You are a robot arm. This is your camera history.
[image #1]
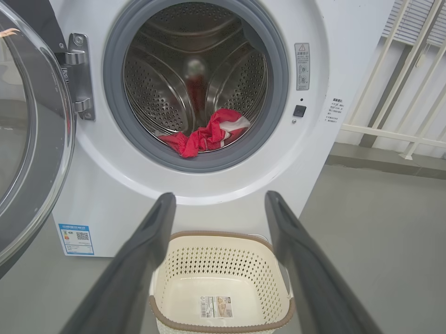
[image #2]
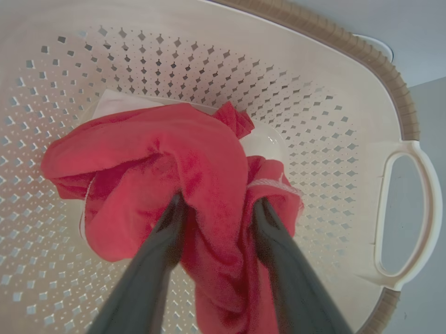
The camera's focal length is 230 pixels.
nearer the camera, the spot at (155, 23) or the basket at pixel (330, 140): the spot at (155, 23)
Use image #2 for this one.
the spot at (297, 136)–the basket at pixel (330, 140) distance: 1.2 inches
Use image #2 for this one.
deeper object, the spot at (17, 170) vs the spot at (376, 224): the spot at (17, 170)
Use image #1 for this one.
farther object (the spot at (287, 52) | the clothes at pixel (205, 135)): the clothes at pixel (205, 135)
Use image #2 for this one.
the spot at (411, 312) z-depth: 15.0 inches
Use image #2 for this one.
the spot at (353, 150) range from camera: 6.8 inches
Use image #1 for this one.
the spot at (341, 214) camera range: 37.4 inches
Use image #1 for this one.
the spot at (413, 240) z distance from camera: 34.4 inches
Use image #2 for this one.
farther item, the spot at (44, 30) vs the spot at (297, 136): the spot at (297, 136)
